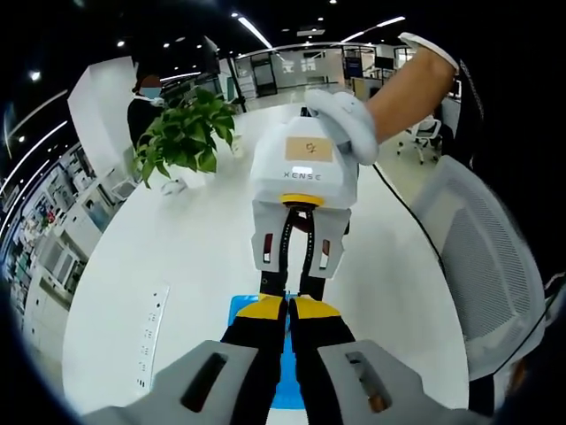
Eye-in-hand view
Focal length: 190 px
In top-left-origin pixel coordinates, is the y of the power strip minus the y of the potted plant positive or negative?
positive
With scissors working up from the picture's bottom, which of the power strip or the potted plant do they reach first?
the power strip
